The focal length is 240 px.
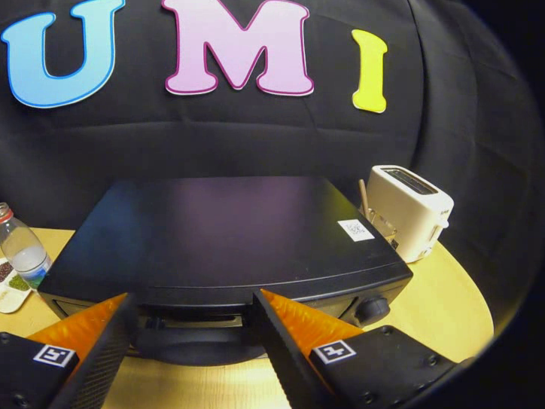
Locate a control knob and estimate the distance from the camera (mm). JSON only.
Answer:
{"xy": [371, 308], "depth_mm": 205}

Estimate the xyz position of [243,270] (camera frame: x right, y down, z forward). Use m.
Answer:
(-0.021, 0.063, 0.194)

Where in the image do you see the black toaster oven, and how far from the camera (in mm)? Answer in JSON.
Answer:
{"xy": [220, 229], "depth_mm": 244}

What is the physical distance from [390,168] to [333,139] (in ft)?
0.64

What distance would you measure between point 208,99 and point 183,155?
169 millimetres

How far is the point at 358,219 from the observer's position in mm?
292

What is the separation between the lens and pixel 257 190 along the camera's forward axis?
0.34m

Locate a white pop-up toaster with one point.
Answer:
[409, 210]

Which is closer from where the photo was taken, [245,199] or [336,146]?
[245,199]

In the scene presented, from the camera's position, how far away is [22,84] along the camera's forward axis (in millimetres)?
262

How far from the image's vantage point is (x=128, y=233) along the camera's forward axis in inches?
8.34

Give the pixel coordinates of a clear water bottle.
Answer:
(21, 248)

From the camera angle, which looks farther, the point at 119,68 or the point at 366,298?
the point at 119,68

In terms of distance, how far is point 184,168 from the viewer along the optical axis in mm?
563

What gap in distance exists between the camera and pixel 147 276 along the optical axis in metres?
0.17

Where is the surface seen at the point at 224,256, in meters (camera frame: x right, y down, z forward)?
(-0.040, 0.053, 0.207)

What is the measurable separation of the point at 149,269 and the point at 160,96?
46.1 centimetres

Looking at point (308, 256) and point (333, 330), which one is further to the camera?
point (308, 256)

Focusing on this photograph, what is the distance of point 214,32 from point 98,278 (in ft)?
1.90

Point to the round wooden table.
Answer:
(446, 304)

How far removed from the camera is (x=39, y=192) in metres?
0.44

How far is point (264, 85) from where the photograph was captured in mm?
521

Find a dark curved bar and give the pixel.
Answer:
[190,348]
